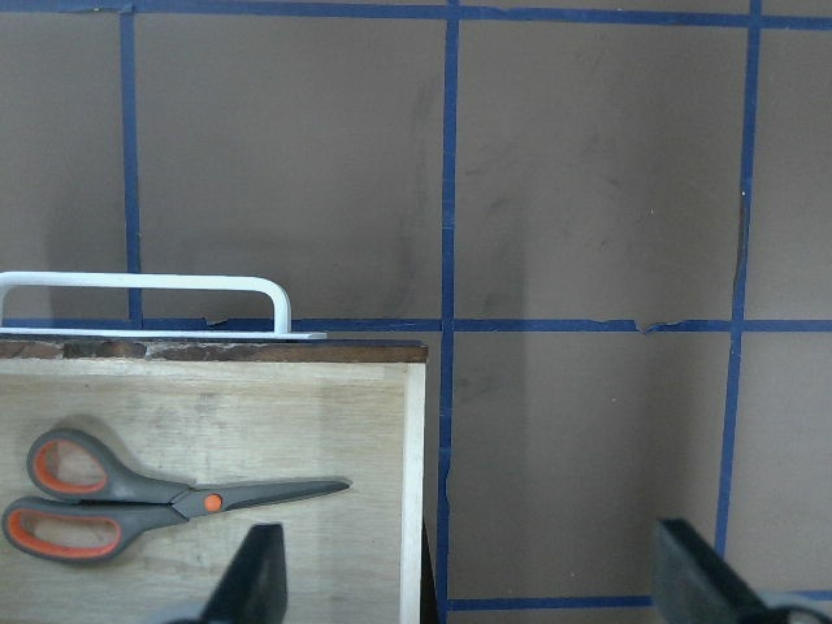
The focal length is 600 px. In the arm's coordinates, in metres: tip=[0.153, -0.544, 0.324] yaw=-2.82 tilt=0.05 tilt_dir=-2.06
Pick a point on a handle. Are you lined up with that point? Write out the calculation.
Handle: pixel (56, 532)
Going straight down, the gripper lands at: (419, 361)
Error right in the image ≈ -0.225 m
Error up in the image ≈ -0.081 m
Image right, in the arm's axes = (cos(yaw), sin(yaw)) = (cos(-2.82), sin(-2.82)) = (-0.949, -0.316)
Image up, in the arm's axes = (-sin(yaw), cos(yaw)) = (0.316, -0.949)
Move = error right × image right + error up × image up = -0.225 × (-0.949, -0.316) + (-0.081) × (0.316, -0.949) = (0.188, 0.148) m
New position = tip + move = (0.153, -0.544) + (0.188, 0.148) = (0.341, -0.396) m
Length of the move = √(0.188² + 0.148²) = 0.239 m
Lined up (within 0.02 m)? 0.239 ≥ 0.02, so no
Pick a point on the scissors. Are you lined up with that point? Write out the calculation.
Scissors: pixel (108, 506)
Going straight down, the gripper lands at: (419, 361)
Error right in the image ≈ -0.191 m
Error up in the image ≈ -0.065 m
Image right, in the arm's axes = (cos(yaw), sin(yaw)) = (cos(-2.82), sin(-2.82)) = (-0.949, -0.316)
Image up, in the arm's axes = (-sin(yaw), cos(yaw)) = (0.316, -0.949)
Move = error right × image right + error up × image up = -0.191 × (-0.949, -0.316) + (-0.065) × (0.316, -0.949) = (0.161, 0.122) m
New position = tip + move = (0.153, -0.544) + (0.161, 0.122) = (0.314, -0.422) m
Length of the move = √(0.161² + 0.122²) = 0.202 m
Lined up (within 0.02 m)? 0.202 ≥ 0.02, so no
